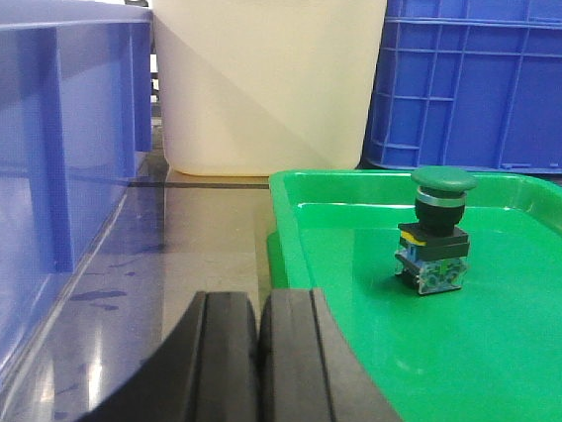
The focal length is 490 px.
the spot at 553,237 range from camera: 41.8 centimetres
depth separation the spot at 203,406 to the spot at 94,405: 14.1 centimetres
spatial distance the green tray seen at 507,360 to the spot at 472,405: 4.6 centimetres
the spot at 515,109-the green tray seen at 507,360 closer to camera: The green tray seen at 507,360
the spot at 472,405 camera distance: 23.3 centimetres
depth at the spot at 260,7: 45.6 centimetres
